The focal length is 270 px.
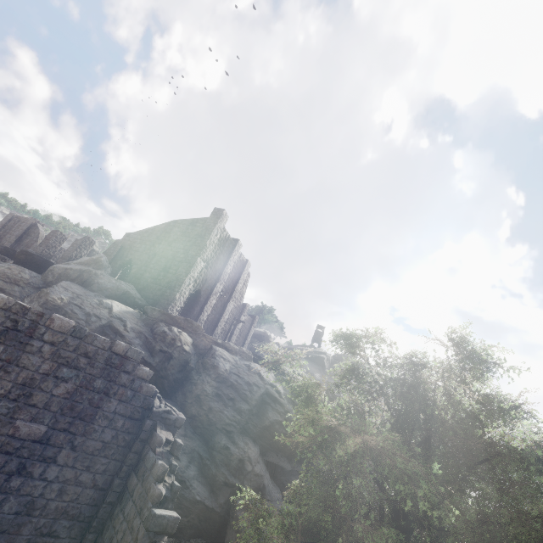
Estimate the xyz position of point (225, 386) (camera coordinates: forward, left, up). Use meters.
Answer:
(17.19, 2.93, -7.28)

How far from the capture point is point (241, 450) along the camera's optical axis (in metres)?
14.8

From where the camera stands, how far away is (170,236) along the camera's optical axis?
28422 mm

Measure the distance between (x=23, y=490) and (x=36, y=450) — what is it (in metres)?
1.01

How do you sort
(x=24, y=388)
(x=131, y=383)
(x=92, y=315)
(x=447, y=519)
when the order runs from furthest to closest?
(x=92, y=315) > (x=131, y=383) > (x=24, y=388) > (x=447, y=519)

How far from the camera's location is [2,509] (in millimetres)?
7367

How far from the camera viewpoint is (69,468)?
27.4 feet

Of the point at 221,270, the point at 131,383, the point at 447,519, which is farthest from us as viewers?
the point at 221,270

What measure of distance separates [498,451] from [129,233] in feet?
107

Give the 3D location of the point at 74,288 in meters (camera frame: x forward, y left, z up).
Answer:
(17.52, 12.73, -1.12)

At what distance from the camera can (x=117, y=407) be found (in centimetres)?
937

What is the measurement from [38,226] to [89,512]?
121 ft

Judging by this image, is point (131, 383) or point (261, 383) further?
point (261, 383)

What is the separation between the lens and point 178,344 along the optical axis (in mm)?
17547

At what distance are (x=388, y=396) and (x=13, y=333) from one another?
11.3 m

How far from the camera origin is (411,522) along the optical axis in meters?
6.95

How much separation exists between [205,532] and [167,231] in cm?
2439

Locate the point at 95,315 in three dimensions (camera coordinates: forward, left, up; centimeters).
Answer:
(1647, 1068, -265)

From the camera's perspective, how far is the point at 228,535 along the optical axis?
1280 cm

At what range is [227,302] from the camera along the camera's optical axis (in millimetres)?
33375

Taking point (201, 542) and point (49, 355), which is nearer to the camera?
point (49, 355)

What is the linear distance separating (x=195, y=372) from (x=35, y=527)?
10108 mm

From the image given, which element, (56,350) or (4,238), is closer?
(56,350)
